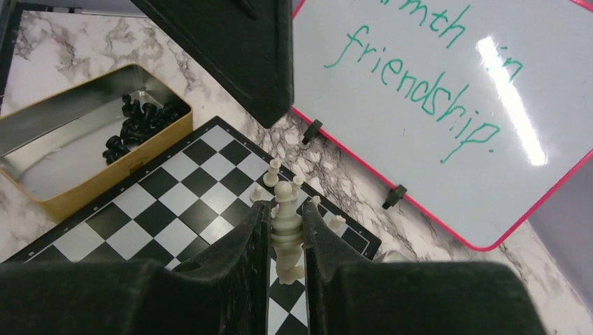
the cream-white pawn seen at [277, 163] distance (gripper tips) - 8.4 in
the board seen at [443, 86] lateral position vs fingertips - right by 7.7 in
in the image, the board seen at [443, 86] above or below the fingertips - above
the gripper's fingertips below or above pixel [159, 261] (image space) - above
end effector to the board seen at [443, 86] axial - 10.0 in
